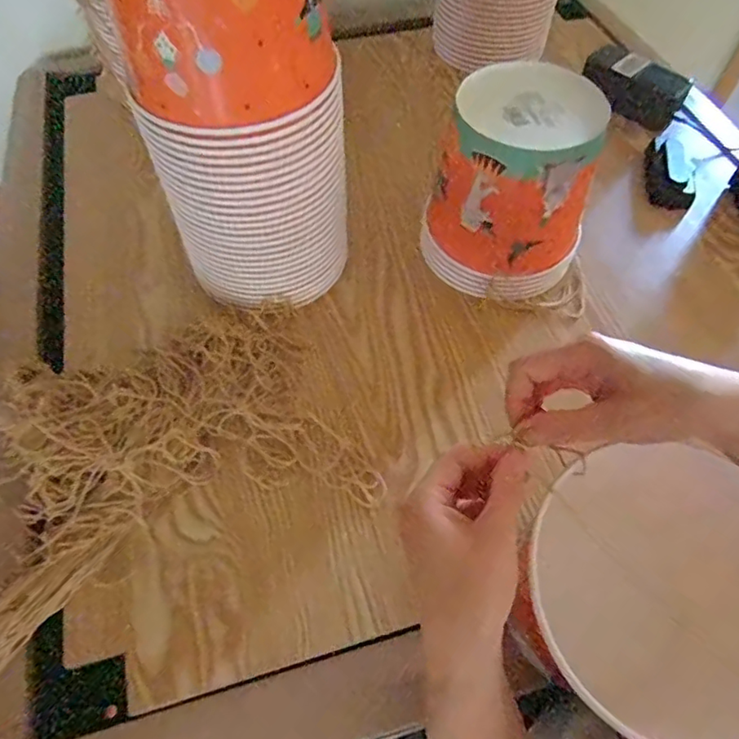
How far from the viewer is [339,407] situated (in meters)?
0.491

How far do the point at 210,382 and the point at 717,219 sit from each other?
1.893 ft

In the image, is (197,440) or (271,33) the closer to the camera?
(271,33)

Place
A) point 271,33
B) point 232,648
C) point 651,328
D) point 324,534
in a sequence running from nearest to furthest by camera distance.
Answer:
point 271,33 → point 232,648 → point 324,534 → point 651,328

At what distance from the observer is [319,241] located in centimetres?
51.6

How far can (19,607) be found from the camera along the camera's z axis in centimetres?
38.9

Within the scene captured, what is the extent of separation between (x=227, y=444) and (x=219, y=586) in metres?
0.112

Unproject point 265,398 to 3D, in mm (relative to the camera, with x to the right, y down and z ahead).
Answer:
(-92, 26, 485)

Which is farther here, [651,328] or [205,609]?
[651,328]

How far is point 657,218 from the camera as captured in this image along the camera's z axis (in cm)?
64.1

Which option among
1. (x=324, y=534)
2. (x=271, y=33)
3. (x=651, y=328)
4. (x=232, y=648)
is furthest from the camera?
(x=651, y=328)

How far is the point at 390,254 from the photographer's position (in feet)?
1.902

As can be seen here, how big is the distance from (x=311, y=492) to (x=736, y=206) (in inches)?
22.18

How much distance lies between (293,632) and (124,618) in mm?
122

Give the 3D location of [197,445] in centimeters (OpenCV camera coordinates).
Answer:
(-14.2, 6.3, 45.5)

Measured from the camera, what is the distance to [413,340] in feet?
1.760

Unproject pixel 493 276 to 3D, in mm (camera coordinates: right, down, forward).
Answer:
(121, -90, 537)

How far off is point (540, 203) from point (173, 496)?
0.390 m

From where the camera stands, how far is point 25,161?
2.538 feet

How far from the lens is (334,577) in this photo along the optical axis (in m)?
0.422

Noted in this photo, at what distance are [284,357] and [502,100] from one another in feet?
0.986

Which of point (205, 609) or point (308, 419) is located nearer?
point (205, 609)

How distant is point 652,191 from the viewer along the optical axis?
64.7 centimetres
